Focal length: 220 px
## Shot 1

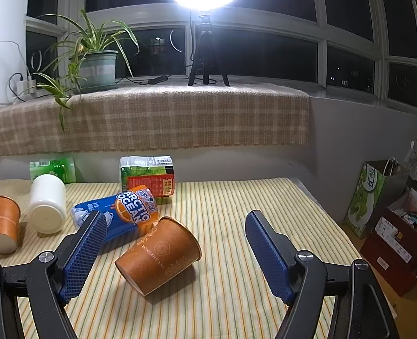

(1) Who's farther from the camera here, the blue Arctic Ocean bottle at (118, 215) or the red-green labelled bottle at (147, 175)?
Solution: The red-green labelled bottle
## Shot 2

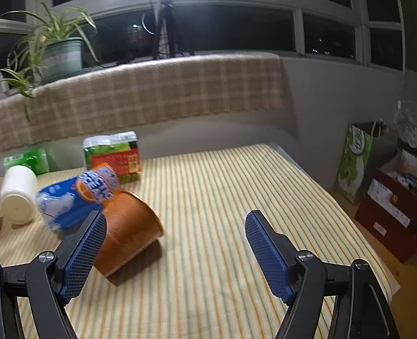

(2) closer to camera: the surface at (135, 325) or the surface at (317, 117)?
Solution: The surface at (135, 325)
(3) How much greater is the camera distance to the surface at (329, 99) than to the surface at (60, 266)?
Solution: 0.453 m
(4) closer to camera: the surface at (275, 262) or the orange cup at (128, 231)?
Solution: The surface at (275, 262)
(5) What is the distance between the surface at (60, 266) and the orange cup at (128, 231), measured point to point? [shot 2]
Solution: 0.134 m
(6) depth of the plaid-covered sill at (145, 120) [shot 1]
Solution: 0.430 m
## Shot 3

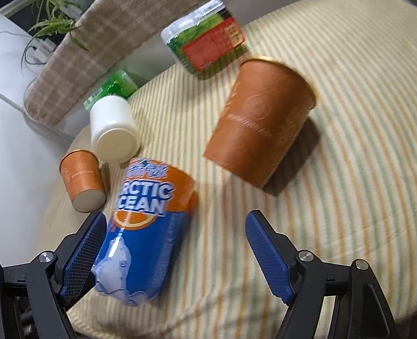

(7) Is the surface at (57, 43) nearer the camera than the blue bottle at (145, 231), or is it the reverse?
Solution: The blue bottle at (145, 231)
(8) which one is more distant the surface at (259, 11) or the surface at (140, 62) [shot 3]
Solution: The surface at (140, 62)
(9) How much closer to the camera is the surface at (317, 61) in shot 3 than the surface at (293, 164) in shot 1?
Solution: 0.354 m
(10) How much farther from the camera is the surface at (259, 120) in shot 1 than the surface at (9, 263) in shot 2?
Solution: 0.296 m
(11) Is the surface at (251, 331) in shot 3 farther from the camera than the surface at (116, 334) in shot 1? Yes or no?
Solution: No
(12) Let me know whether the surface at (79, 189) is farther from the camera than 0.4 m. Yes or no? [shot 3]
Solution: No
